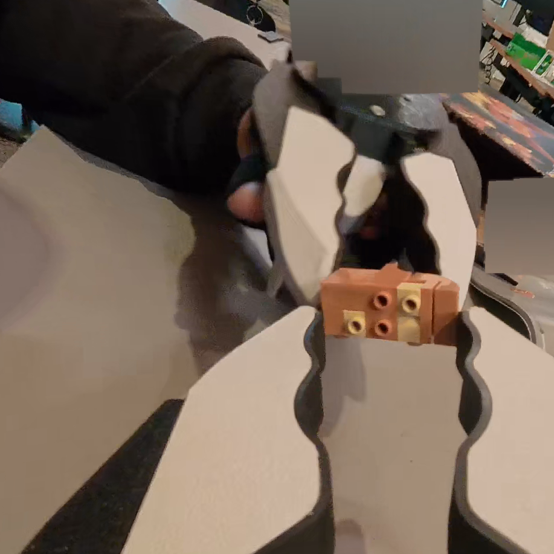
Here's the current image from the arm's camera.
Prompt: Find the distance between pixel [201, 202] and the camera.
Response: 14.2 in

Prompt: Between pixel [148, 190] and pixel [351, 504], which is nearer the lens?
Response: pixel [351, 504]

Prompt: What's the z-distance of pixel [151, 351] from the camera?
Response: 9.6 in

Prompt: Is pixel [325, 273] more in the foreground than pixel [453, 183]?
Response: yes

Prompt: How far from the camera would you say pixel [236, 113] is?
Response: 12.8 in

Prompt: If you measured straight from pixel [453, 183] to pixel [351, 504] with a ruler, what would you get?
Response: 5.8 in

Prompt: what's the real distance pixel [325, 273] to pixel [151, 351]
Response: 4.7 in

